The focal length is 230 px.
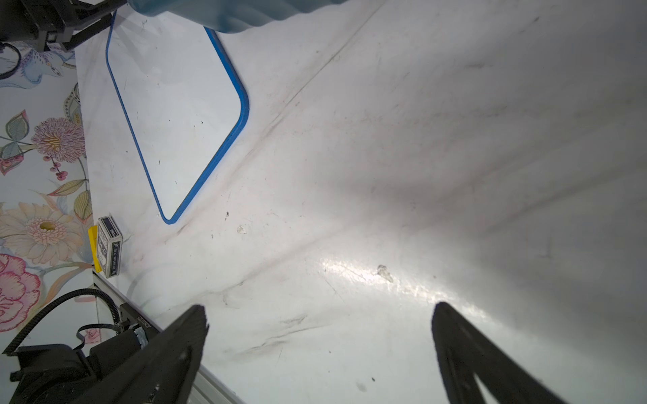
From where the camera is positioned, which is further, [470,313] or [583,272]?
[470,313]

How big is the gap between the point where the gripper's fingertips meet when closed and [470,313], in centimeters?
8.8

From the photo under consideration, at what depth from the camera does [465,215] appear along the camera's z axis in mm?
119

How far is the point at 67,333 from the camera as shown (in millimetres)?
545

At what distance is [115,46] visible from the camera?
1.169 feet

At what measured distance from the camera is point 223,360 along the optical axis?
0.261 meters

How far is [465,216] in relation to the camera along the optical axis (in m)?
0.120

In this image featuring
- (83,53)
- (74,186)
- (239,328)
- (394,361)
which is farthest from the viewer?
(74,186)

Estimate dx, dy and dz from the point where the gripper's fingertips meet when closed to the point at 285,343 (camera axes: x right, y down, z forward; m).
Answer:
(-0.028, 0.074, 0.107)

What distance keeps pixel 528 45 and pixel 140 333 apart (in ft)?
1.789

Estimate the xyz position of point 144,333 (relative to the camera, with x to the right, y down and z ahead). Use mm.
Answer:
(-282, 212, 370)

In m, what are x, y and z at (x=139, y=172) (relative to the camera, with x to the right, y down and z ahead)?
(-0.271, -0.031, 0.346)

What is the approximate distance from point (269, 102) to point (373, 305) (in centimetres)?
16.4

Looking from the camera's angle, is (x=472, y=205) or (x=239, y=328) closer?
(x=472, y=205)

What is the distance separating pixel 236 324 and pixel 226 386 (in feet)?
0.281

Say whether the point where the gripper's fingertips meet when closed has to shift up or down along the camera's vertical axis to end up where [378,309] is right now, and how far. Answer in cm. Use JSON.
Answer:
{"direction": "down", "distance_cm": 2.1}

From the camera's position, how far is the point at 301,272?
184 millimetres

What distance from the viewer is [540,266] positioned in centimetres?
10.5

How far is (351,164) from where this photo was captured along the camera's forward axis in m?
0.152

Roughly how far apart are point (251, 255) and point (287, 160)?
0.313 ft

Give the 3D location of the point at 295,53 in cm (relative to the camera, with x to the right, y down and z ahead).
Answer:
(-1.5, -9.8, 16.8)

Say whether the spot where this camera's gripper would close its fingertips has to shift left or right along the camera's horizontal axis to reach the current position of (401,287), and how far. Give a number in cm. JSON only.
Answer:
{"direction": "right", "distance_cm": 5.3}

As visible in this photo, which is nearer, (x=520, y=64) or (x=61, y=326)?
(x=520, y=64)

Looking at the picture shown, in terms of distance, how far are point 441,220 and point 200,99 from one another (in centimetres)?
24.7

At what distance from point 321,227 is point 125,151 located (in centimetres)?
38.3

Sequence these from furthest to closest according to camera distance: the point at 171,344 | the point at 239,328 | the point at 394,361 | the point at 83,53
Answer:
the point at 83,53 → the point at 239,328 → the point at 394,361 → the point at 171,344

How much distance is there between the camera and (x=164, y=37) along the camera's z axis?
0.270 metres
